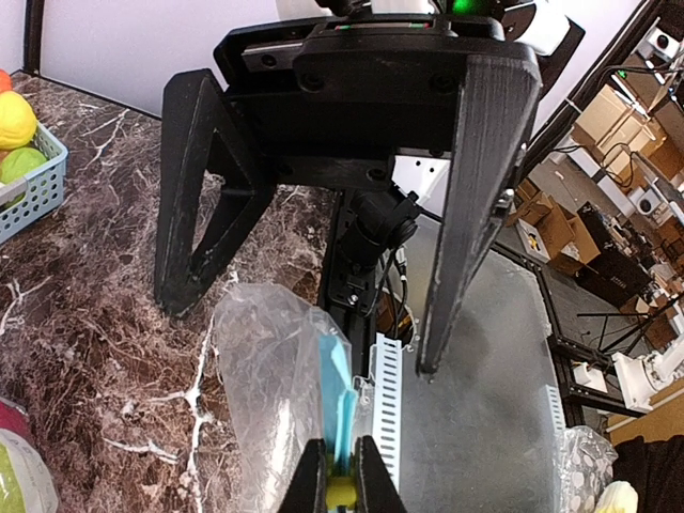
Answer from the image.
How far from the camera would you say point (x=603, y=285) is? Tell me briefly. That's 2915 mm.
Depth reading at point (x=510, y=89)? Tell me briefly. Around 75 mm.
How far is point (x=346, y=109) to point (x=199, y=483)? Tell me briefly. I'd say 323 mm.
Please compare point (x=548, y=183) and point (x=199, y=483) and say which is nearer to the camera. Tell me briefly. It looks like point (x=199, y=483) is nearer.
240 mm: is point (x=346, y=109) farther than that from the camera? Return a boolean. False
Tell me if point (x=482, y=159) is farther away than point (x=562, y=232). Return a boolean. False
